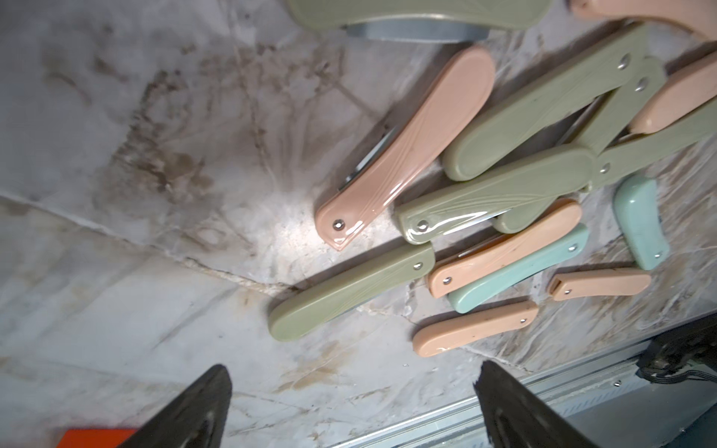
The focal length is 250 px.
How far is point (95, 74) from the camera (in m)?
0.080
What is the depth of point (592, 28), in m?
0.111
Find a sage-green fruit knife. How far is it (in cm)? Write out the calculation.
Pixel: (404, 263)
Edge pixels: (269, 330), (432, 248)
Span in pixels = sqrt((432 - 269)^2 + (330 - 248)^2) = 182 px
Physical span ≈ 9.6 cm
Distance from the camera = focal length * physical span / span in pixels = 250 * 9.6 / 182 = 13.2 cm
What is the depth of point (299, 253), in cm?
12.8
